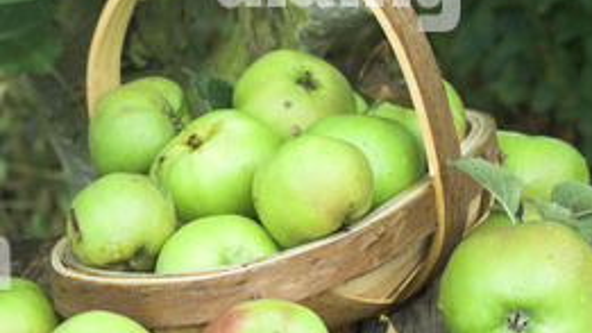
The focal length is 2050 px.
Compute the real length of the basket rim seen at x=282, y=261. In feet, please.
0.9
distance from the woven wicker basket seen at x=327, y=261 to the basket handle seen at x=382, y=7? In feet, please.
0.5
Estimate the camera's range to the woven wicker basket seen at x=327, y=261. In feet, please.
4.0
